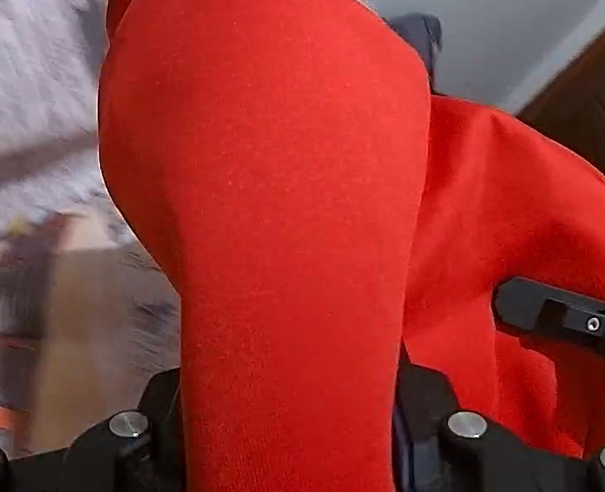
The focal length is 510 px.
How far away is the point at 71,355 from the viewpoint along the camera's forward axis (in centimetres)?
31.0

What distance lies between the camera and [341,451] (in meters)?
0.073

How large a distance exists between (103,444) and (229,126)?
0.059 meters

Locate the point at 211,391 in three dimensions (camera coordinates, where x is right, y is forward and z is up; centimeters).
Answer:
(-1.4, 7.6, -2.3)

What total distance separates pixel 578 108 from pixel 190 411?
230.3 centimetres

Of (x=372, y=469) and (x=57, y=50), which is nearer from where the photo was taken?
(x=372, y=469)

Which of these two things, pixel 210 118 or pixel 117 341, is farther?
pixel 117 341

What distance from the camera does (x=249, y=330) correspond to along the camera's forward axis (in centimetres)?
7.8

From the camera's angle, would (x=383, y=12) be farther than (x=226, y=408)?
Yes

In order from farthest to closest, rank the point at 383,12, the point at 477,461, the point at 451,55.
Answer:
the point at 451,55
the point at 383,12
the point at 477,461

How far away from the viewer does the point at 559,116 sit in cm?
201.9

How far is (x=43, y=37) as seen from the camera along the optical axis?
32.2cm

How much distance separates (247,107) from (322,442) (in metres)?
0.059

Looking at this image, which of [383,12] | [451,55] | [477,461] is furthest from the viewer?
[451,55]

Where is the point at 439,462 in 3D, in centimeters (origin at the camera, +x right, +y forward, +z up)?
(2.2, 7.7, -3.6)

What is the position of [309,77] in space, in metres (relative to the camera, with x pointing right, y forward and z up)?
(0.001, 0.093, 0.032)

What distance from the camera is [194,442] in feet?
0.241

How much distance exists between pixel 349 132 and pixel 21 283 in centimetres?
30.9

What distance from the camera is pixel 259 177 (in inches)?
3.39

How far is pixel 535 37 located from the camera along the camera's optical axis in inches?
73.94

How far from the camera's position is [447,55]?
1834 mm
